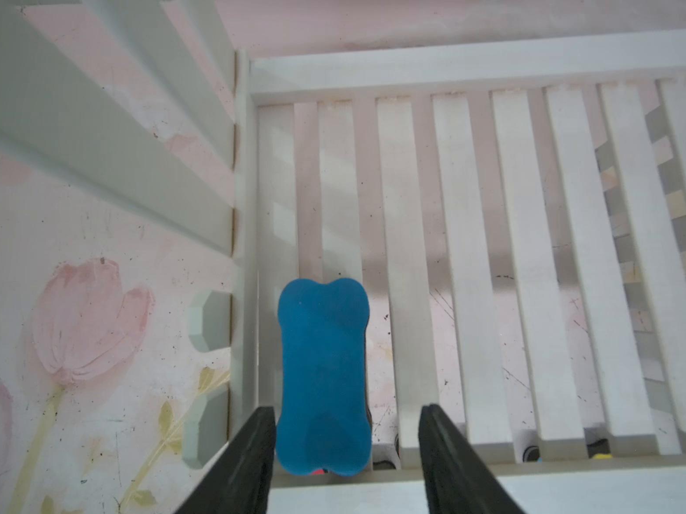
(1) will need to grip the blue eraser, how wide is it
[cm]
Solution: 3.2 centimetres
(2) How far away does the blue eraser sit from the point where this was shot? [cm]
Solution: 12.1 centimetres
